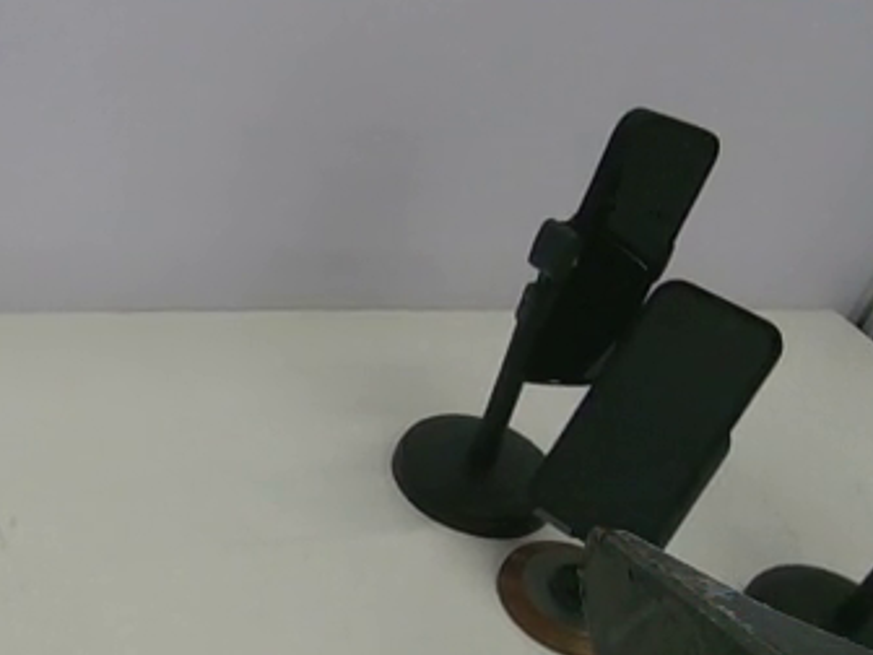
(1) For a two-finger grasp, how wide is the black phone at (x=643, y=443)?
Solution: 7.8 cm
(2) I'd like the real length of the black phone at (x=643, y=443), please.
Solution: 14.7 cm
(3) Report the depth value at the black phone at (x=643, y=443).
Solution: 55.2 cm
